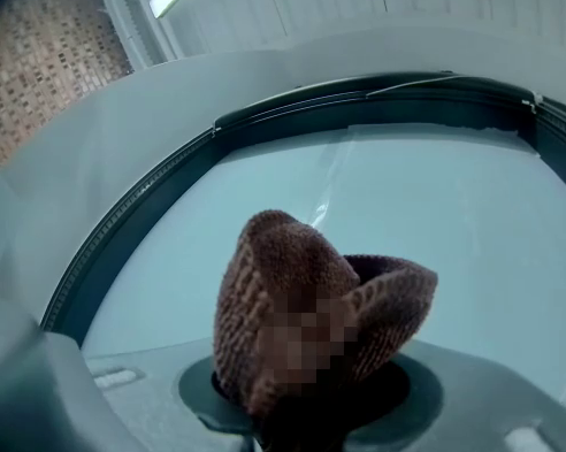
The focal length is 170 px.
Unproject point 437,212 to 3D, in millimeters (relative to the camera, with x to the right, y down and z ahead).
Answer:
(151, -17, 132)

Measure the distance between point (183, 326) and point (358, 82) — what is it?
0.494 m

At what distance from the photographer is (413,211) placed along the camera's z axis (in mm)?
145

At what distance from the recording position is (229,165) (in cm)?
45.7

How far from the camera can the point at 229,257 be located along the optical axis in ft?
0.650

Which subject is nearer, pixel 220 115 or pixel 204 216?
pixel 204 216

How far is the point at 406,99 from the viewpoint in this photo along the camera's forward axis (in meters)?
0.253

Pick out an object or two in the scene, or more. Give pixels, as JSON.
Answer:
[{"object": "glass", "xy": [496, 231]}]

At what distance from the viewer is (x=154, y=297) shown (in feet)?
0.664

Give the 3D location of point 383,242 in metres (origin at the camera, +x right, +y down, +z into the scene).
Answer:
(0.088, 0.013, 0.136)

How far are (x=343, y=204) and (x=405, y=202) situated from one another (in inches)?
2.70

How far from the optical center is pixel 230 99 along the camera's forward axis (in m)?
0.653

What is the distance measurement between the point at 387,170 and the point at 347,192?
0.069 metres

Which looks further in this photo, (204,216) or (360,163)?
(204,216)

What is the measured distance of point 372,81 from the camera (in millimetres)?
272

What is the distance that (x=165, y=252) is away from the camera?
270 mm

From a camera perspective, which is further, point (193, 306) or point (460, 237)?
point (193, 306)

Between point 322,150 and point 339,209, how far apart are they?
0.608 ft
